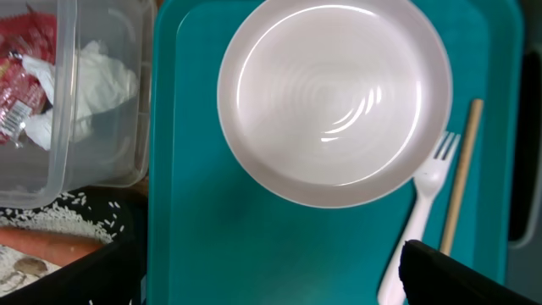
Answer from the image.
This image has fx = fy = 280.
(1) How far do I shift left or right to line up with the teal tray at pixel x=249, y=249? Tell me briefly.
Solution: Close to 0.020 meters left.
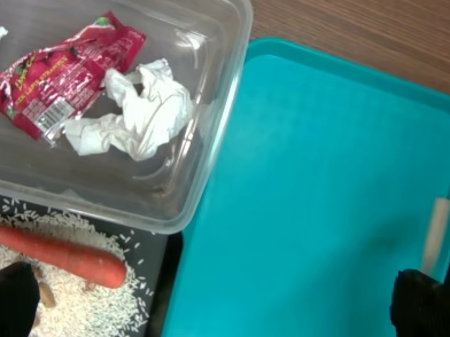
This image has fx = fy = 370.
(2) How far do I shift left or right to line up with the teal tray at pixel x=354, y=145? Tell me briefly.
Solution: Close to 0.149 meters right.
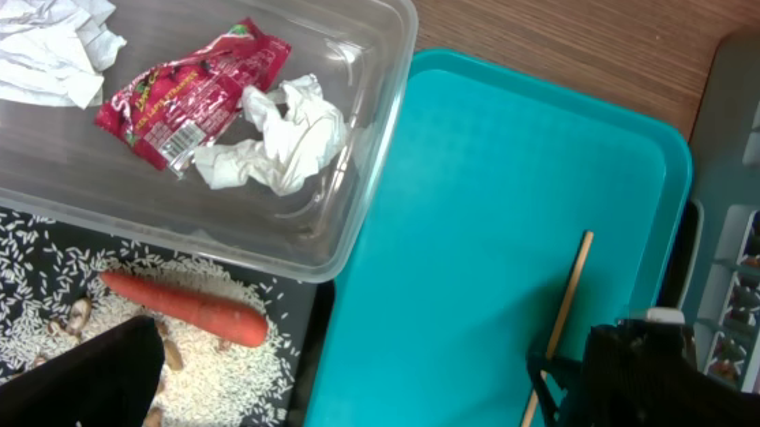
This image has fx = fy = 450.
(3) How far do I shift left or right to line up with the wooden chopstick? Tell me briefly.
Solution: Close to 0.200 meters right.
